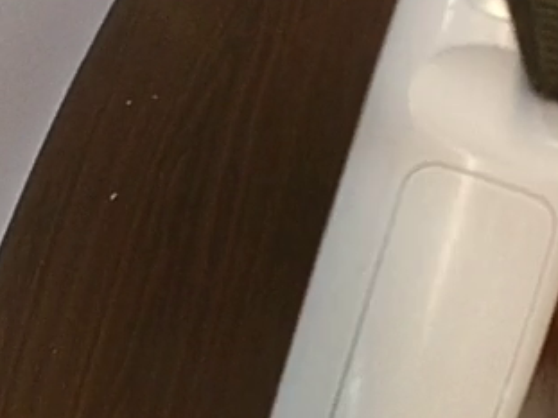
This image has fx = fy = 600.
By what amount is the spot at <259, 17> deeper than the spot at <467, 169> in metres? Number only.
0.450
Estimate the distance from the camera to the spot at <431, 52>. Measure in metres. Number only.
0.099
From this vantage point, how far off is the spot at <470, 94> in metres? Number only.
0.096
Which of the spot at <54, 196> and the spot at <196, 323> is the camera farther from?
spot at <54, 196>
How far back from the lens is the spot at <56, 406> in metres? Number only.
0.427
